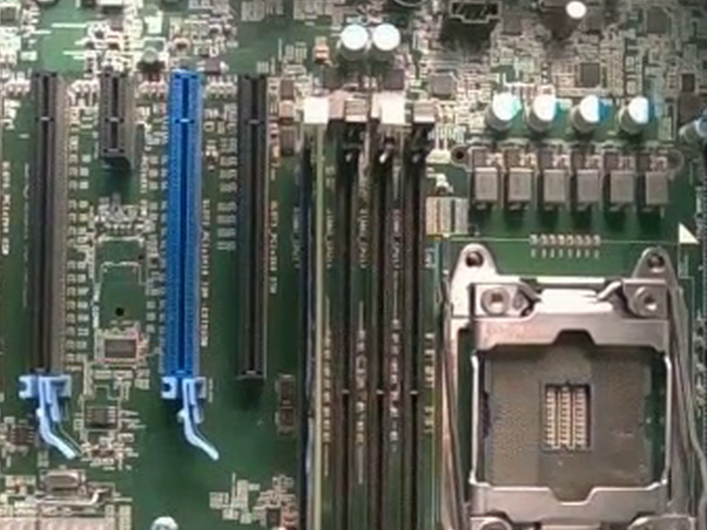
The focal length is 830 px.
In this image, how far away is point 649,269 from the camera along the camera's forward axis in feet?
0.86

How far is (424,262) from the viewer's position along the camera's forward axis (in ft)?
0.84

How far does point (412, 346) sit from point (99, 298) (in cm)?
9.6

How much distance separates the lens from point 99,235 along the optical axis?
24.9 cm

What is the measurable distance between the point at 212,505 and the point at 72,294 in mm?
77

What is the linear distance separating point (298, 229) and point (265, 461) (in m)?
0.07

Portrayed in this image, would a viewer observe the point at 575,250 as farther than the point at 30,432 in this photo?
Yes

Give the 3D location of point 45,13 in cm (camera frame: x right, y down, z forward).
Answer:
(-9.5, -7.7, 25.8)

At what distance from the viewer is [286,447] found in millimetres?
245

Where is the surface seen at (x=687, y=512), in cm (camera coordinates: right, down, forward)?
(10.1, 7.5, 25.0)

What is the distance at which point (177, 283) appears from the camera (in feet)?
0.79

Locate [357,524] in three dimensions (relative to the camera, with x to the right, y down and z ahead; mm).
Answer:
(1, 78, 241)

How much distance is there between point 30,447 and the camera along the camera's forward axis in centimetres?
23.8

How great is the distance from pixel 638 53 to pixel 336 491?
6.50 inches

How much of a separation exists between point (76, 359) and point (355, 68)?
0.405 feet

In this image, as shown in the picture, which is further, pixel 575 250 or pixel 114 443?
pixel 575 250

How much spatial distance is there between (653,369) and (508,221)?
0.06 meters

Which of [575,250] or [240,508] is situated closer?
[240,508]

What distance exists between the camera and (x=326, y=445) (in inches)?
9.62

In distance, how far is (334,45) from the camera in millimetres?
265

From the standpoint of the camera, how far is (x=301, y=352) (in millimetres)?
249
